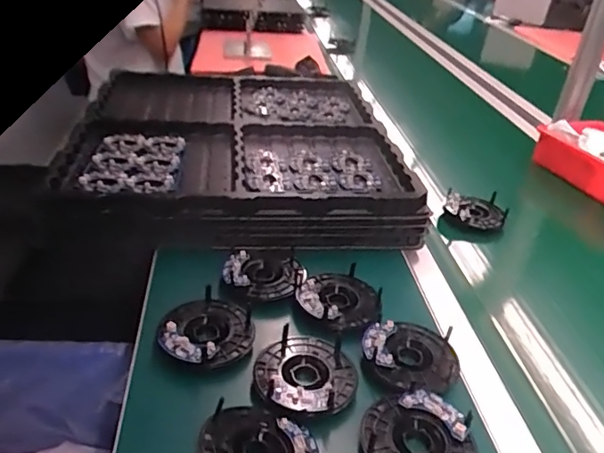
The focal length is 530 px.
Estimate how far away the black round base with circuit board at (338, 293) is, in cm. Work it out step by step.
Edges: (294, 296), (381, 296)
Physical size ≈ 10.4 cm
Apparent size = 381 − 294 = 87 px
Depth = focal length × physical size / apparent size = 530 × 10.4 / 87 = 63.4 cm
